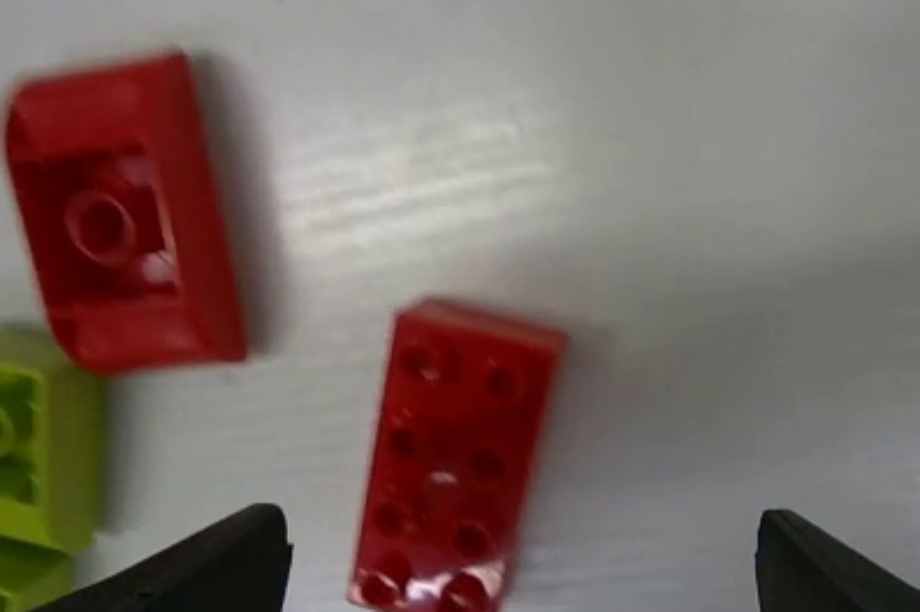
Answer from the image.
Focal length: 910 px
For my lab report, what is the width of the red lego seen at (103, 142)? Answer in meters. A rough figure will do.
About 0.04 m.
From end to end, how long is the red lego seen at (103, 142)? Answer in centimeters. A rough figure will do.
About 6 cm.
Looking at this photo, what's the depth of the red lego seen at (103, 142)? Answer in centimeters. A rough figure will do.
About 17 cm.
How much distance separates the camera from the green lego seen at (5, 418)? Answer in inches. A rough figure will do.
About 7 in.
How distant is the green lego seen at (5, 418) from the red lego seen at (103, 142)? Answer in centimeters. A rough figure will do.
About 6 cm.
